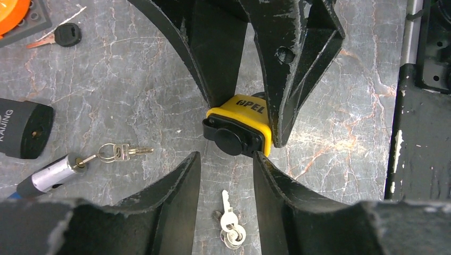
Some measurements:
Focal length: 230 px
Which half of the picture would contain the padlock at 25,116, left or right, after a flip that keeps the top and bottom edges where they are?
right
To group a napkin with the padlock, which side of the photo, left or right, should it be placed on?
left
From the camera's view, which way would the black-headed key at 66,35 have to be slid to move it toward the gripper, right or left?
right
